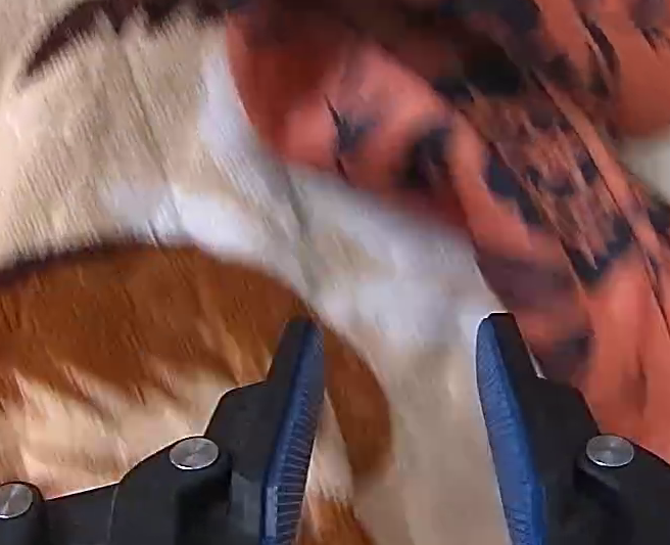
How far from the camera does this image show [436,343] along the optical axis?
174mm

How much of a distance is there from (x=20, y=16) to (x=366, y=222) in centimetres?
11.5

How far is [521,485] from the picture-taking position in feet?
0.269

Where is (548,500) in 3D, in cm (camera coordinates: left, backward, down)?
(-2.7, -7.6, 3.1)

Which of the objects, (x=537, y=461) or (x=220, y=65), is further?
(x=220, y=65)

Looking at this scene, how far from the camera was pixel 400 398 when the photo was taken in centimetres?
17.1

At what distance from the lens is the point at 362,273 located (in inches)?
6.79

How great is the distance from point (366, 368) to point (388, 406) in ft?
0.041

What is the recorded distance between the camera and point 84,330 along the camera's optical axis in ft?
0.506

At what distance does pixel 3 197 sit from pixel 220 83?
67 millimetres

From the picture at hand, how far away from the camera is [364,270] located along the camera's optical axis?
6.80 inches

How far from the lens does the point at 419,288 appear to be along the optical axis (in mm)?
174

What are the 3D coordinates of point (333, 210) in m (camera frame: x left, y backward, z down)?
(0.000, -0.171, -0.017)

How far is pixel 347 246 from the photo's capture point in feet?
0.565

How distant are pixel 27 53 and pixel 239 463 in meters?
0.130

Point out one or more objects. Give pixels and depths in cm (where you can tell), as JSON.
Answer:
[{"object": "leaf-print blanket", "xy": [2, 188], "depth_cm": 14.9}, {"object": "orange floral garment", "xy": [492, 45]}]

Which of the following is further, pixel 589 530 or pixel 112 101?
pixel 112 101
